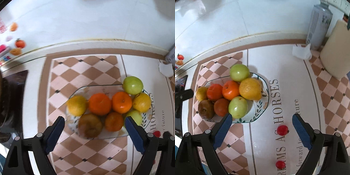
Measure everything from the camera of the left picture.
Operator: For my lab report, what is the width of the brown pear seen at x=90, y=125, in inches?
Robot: About 2.4 in across.
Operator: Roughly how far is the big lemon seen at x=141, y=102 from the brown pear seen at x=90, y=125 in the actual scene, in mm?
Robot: It's about 150 mm.
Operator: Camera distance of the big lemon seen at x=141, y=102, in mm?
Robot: That's 212 mm.
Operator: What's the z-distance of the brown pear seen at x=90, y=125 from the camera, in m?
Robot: Somewhere near 0.193 m.
